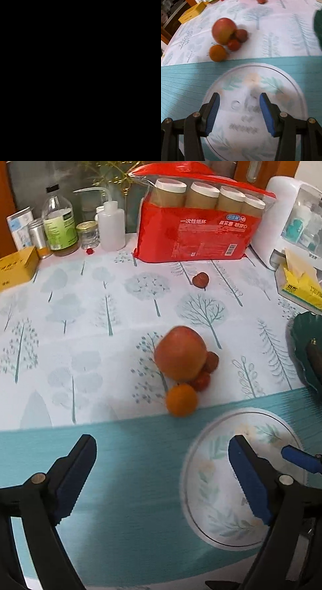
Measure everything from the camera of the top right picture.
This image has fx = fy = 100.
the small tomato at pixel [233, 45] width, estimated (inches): 1.1
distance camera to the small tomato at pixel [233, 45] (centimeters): 22.4
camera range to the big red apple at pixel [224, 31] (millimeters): 213
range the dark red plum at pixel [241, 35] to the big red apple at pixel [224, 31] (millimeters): 41
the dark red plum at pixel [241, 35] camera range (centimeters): 22.2
